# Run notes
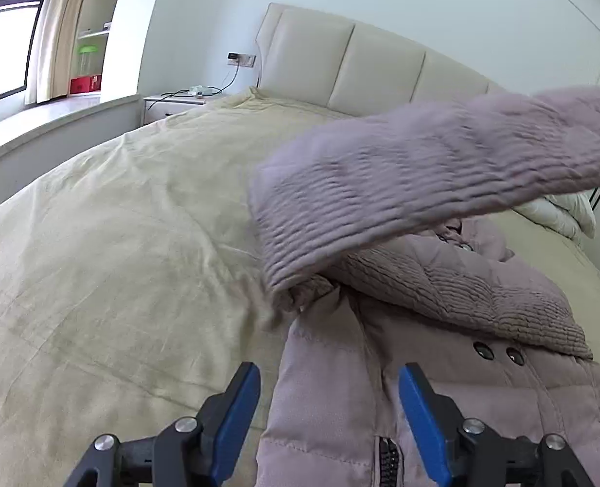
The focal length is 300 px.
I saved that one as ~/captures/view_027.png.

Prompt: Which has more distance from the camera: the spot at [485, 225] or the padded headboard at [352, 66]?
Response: padded headboard at [352, 66]

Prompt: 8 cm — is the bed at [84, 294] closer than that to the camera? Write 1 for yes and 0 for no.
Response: 0

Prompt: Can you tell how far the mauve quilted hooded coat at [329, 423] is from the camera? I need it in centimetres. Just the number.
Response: 14.8

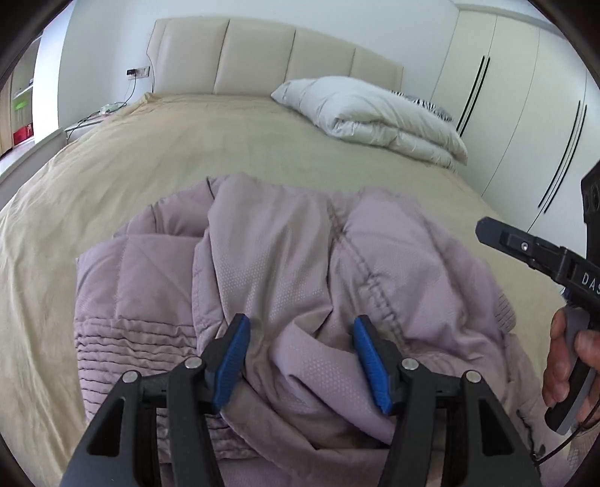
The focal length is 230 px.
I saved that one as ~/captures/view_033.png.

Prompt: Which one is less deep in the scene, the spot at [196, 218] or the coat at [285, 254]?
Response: coat at [285, 254]

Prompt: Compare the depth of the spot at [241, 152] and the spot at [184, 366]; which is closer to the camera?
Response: spot at [184, 366]

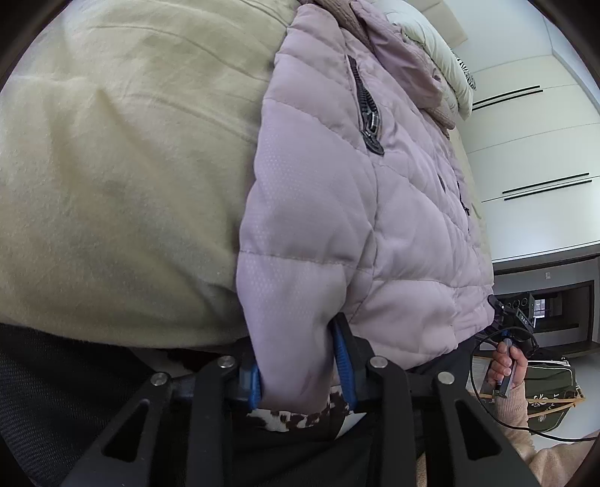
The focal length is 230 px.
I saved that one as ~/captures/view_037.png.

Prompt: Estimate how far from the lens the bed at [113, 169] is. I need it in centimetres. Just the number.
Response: 5.7

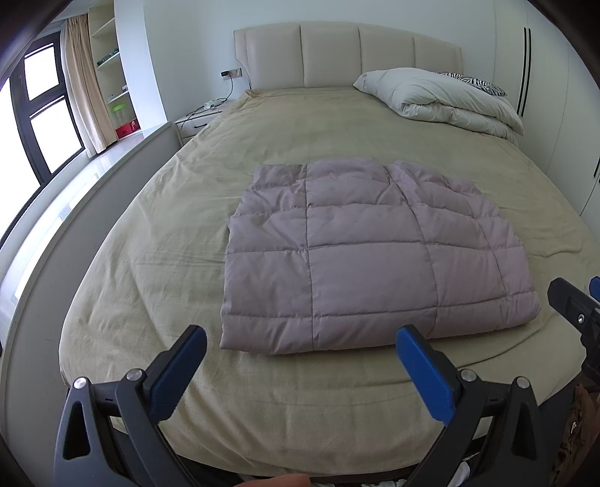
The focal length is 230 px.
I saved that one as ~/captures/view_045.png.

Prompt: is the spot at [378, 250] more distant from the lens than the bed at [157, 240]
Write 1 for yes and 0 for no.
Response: 0

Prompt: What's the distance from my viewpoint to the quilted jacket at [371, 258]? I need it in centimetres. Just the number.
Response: 24.5

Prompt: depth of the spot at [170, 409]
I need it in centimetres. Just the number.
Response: 6.5

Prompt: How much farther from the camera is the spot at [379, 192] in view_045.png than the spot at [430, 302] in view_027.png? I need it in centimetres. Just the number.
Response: 6.8

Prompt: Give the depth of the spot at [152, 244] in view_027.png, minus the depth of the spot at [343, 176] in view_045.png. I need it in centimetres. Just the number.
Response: -9.1

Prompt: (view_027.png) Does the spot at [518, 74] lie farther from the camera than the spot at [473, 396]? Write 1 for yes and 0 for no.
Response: 1

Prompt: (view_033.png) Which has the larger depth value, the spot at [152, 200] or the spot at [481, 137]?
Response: spot at [481, 137]

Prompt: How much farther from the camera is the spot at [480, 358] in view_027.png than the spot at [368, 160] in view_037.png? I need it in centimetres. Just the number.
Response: 9.1

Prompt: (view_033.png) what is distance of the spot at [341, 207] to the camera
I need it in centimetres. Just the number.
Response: 20.2

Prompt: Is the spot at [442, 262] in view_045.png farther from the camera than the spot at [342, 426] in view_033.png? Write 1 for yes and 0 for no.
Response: 1

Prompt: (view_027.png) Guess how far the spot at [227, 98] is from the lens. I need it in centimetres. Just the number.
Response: 125.9

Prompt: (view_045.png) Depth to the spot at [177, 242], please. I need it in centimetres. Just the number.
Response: 37.8

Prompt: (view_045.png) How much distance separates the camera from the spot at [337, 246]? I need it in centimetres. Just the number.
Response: 26.3

